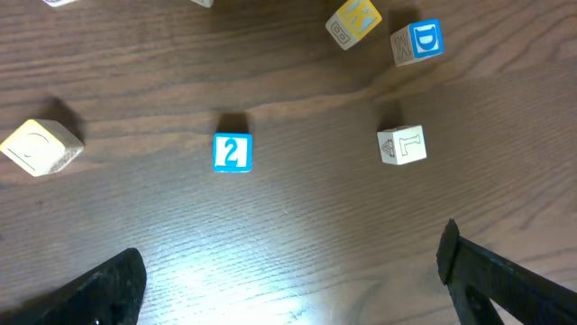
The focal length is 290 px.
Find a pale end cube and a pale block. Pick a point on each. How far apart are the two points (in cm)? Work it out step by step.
Pale end cube: at (416, 41), depth ≈ 25.2 cm
Pale block: at (42, 147), depth ≈ 20.2 cm
Difference in the image plane ≈ 29.8 cm
Depth difference = 25.2 - 20.2 = 5.0 cm
Total distance = sqrt(difference in the image plane^2 + depth difference^2) = sqrt(29.8^2 + 5.0^2) = 30.2 cm
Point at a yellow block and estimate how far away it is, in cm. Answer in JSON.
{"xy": [359, 14], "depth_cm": 23.9}
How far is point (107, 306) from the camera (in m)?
0.075
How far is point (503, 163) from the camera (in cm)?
31.7
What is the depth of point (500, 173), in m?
0.318
